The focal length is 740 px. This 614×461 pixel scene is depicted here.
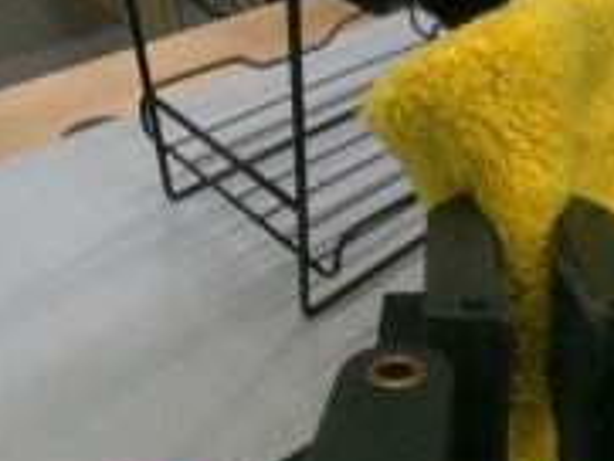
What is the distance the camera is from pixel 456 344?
0.217 ft

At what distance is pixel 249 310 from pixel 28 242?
112mm

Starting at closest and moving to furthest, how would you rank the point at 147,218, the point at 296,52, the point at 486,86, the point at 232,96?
the point at 486,86 < the point at 296,52 < the point at 147,218 < the point at 232,96

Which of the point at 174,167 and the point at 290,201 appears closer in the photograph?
the point at 290,201

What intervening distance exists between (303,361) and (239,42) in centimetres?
31.5

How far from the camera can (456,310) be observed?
6.6 cm

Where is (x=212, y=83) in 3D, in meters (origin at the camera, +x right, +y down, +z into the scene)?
(-0.062, -0.100, 0.516)

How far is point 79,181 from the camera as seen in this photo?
40.4 cm

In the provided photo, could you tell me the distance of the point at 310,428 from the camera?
291mm

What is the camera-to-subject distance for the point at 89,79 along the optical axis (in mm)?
517

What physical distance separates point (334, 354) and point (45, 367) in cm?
11.4

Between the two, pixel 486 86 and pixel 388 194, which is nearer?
pixel 486 86

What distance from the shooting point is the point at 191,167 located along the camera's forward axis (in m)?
0.377

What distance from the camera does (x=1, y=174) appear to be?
0.407 metres

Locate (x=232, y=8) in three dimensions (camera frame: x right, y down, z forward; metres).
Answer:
(-0.174, -0.540, 1.836)

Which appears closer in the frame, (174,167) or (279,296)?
(279,296)

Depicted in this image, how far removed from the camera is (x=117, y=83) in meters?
0.514

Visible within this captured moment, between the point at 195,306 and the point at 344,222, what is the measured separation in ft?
0.288

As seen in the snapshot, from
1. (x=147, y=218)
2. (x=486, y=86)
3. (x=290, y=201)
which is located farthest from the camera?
(x=147, y=218)

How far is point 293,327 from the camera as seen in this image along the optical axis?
33.0 cm

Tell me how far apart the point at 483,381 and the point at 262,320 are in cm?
26.8

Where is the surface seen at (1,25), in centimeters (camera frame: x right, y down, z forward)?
(-67.8, -46.7, 180.4)

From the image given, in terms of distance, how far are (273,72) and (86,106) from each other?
0.384 feet
